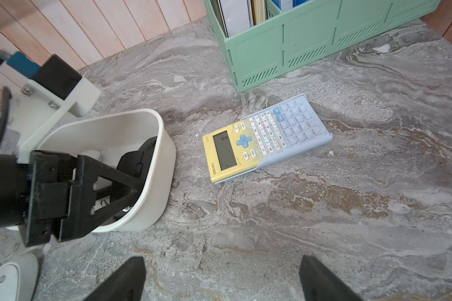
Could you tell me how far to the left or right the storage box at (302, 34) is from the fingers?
4.6 inches to the right
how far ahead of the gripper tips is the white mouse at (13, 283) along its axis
3.5 inches
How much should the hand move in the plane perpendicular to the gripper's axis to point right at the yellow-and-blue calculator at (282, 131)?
3.1 inches to the right, then 0.4 inches up
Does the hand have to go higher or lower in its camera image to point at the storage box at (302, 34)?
up
